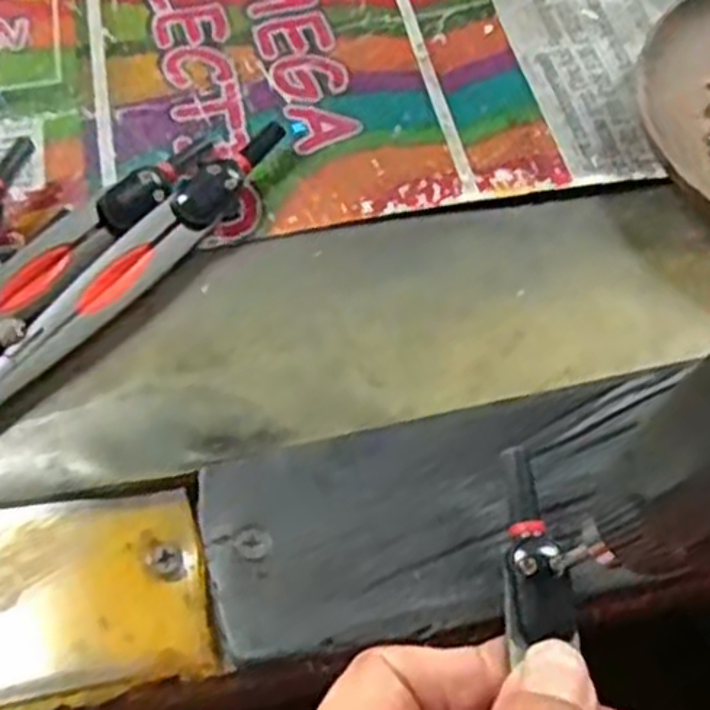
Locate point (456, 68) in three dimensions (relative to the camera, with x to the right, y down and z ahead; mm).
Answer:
(33, -92, 311)

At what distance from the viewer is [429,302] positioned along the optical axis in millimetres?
266

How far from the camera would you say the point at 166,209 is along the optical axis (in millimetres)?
267

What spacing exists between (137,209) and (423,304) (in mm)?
83

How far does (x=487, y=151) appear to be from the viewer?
0.291 metres

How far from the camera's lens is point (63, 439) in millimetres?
234

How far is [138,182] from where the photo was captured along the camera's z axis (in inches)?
10.55

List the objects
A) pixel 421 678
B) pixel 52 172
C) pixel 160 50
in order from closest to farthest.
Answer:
pixel 421 678 → pixel 52 172 → pixel 160 50

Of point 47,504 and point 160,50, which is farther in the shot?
point 160,50

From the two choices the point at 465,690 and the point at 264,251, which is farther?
the point at 264,251

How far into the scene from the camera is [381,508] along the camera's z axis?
0.223 m

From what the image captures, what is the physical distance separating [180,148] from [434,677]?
6.87 inches

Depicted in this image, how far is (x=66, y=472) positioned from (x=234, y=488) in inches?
1.65

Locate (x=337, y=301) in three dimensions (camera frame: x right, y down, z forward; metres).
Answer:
(-0.005, -0.015, 0.264)

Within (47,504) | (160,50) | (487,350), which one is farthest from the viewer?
(160,50)

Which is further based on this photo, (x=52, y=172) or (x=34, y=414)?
(x=52, y=172)

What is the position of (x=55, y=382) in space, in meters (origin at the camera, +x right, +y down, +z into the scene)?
(-0.077, 0.007, 0.247)

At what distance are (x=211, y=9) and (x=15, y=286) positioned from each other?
133mm

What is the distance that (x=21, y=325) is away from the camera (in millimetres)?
246

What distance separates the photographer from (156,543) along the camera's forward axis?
0.743ft

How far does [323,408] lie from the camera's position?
0.806 ft

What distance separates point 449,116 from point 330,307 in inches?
3.11

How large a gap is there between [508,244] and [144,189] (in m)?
0.104
